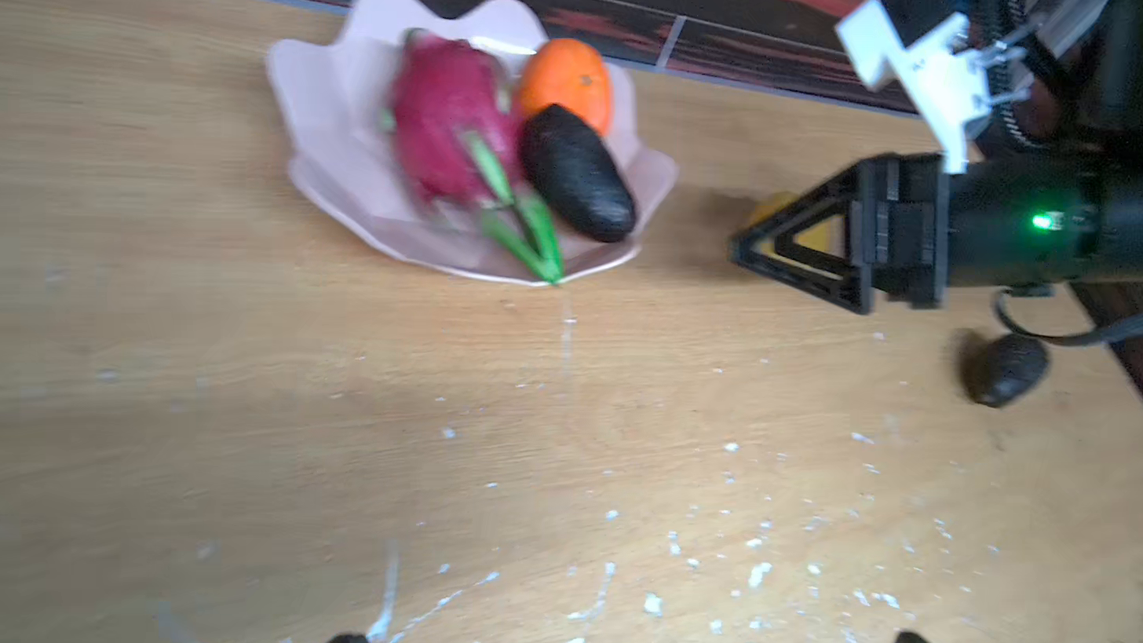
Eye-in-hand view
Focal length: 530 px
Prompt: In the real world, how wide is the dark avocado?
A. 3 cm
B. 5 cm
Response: B. 5 cm

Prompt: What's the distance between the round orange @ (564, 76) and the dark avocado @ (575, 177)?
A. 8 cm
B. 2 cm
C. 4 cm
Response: A. 8 cm

